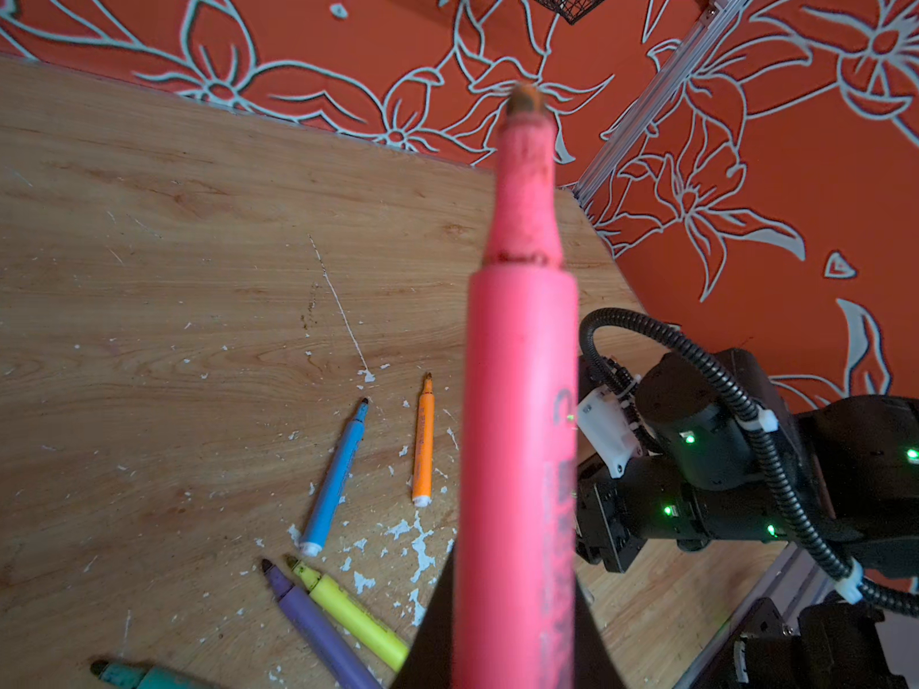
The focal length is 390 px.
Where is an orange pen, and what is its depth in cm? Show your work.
Pixel: (425, 424)
Opposite edges: (421, 507), (428, 373)
Apparent size = sqrt((428 - 421)^2 + (507 - 373)^2) = 134 px
True size ≈ 12.3 cm
Depth = focal length * true size / apparent size = 390 * 12.3 / 134 = 35.8 cm
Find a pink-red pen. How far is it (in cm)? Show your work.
Pixel: (521, 336)
Opposite edges: (465, 387), (576, 389)
Apparent size = sqrt((576 - 465)^2 + (389 - 387)^2) = 111 px
True size ≈ 1.4 cm
Depth = focal length * true size / apparent size = 390 * 1.4 / 111 = 4.9 cm
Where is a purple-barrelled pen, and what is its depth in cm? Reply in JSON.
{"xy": [329, 647], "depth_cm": 25.0}
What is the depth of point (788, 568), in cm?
54.1
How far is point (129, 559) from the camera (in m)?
0.235
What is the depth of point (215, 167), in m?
0.421
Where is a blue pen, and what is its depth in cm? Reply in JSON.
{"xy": [314, 537], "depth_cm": 27.7}
